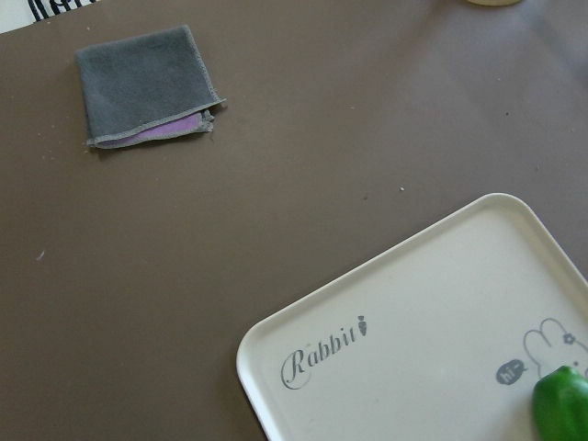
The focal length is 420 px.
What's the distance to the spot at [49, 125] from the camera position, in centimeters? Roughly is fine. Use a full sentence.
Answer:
The camera sees the spot at [49, 125] at a depth of 43 centimetres.
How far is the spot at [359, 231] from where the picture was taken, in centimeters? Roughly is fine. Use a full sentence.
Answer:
The estimated depth of the spot at [359, 231] from the camera is 40 centimetres.
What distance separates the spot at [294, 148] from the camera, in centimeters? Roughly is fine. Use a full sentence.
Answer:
The z-distance from the camera to the spot at [294, 148] is 43 centimetres.
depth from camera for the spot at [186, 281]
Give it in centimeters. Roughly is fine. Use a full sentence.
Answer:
Looking through the camera, the spot at [186, 281] is about 38 centimetres away.
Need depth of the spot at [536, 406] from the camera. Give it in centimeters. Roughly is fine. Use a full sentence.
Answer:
The spot at [536, 406] appears at a camera distance of 33 centimetres.
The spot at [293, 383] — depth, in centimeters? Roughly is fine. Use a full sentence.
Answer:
The spot at [293, 383] sits 35 centimetres from the camera.
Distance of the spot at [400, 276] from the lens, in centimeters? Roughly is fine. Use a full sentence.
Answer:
Along the camera's viewing axis, the spot at [400, 276] is 39 centimetres out.
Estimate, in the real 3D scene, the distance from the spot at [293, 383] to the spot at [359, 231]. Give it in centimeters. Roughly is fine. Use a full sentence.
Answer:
The distance of the spot at [293, 383] from the spot at [359, 231] is about 15 centimetres.
